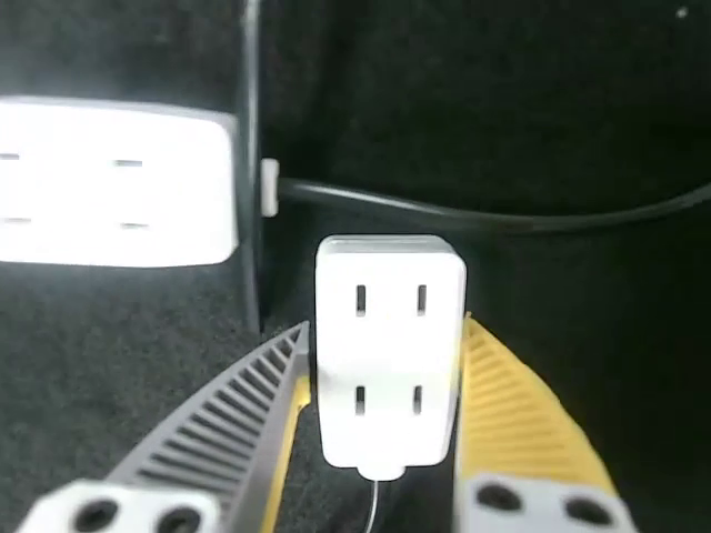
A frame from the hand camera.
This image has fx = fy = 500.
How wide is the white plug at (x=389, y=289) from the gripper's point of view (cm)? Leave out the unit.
3.0

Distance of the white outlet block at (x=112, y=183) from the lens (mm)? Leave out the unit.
95

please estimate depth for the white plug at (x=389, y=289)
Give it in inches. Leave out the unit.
4.0

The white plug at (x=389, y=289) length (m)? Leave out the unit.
0.056

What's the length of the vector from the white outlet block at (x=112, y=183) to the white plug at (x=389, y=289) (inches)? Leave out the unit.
2.2

